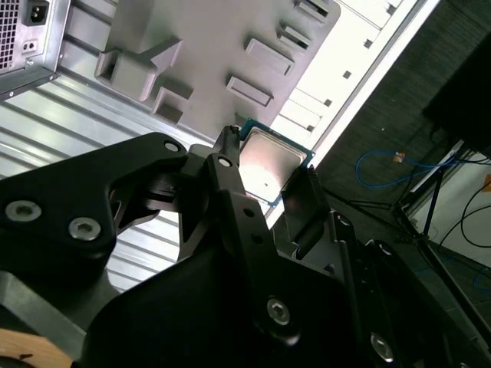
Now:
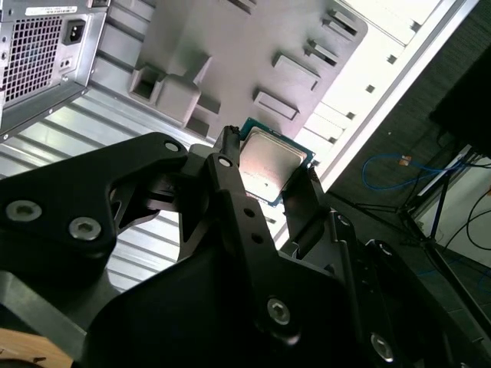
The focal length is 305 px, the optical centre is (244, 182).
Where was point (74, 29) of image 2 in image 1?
[37, 10]
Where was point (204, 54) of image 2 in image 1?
[174, 37]
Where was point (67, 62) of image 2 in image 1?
[31, 45]
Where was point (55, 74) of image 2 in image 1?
[17, 57]
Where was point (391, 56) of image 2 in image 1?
[367, 40]
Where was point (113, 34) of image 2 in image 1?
[80, 17]
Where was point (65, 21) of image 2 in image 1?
[24, 1]
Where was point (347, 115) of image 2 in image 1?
[324, 102]
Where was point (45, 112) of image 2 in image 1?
[5, 94]
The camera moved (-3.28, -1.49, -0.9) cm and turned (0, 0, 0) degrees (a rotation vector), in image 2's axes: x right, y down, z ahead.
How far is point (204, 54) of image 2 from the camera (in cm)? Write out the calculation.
In image 1: (174, 37)
Lens distortion: small
Corrected for the turn = (174, 37) rotated by (0, 0, 0) degrees = (174, 37)
Shift in x = 174 − 204 = -30 px
Pixels from centre = 174 − 244 = -70 px
Depth = (focal length × move right − pixels from centre × move ahead) ÷ shift = (305 × (-3.28) − (-70) × (-0.9)) ÷ (-30) = (-1000.4 − 63) ÷ (-30) = -1063.4 ÷ (-30) = 35.4 cm
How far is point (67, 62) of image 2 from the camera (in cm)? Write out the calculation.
In image 1: (31, 45)
Lens distortion: small
Corrected for the turn = (31, 45) rotated by (0, 0, 0) degrees = (31, 45)
Shift in x = 31 − 67 = -36 px
Pixels from centre = 31 − 244 = -213 px
Depth = (focal length × move right − pixels from centre × move ahead) ÷ shift = (305 × (-3.28) − (-213) × (-0.9)) ÷ (-36) = (-1000.4 − 191.7) ÷ (-36) = -1192.1 ÷ (-36) = 33.1 cm
